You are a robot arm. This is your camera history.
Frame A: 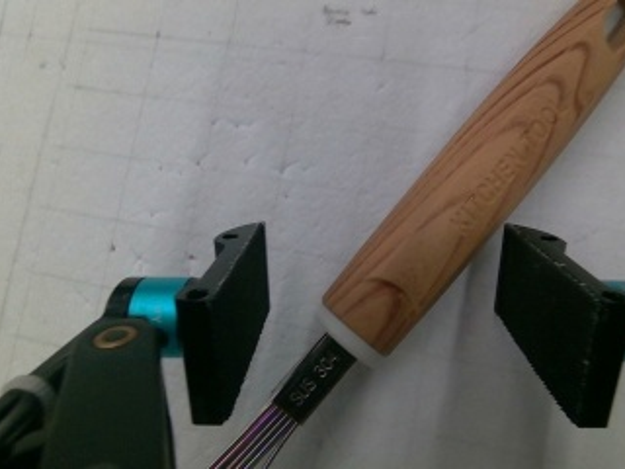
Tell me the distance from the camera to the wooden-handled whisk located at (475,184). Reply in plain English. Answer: Maybe 92mm.
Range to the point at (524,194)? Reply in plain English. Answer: I'd say 96mm.
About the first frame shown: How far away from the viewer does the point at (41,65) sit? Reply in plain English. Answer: The camera is 142mm from the point at (41,65).
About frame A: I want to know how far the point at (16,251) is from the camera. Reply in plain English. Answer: That's 136mm.
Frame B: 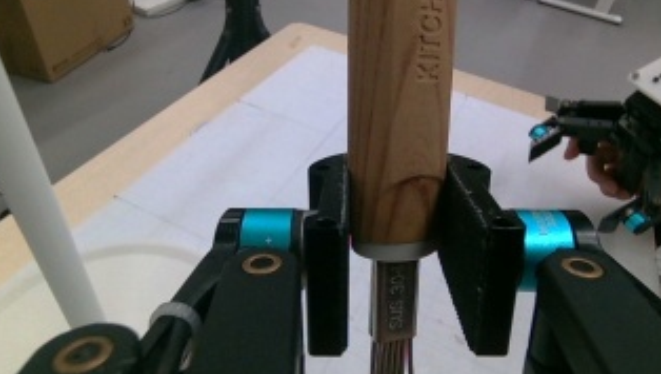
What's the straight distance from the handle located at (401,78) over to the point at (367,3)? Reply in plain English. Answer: About 15mm apart.
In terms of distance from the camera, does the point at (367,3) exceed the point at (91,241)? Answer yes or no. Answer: No
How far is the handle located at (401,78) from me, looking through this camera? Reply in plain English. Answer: Maybe 79mm.
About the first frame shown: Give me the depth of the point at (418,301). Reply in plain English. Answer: 93mm or so.
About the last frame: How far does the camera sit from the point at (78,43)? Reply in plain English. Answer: The point at (78,43) sits about 1725mm away.
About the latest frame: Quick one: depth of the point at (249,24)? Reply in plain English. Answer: Approximately 1435mm.
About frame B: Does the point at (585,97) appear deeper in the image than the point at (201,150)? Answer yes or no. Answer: Yes
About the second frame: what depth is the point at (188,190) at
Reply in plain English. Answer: Its depth is about 462mm.
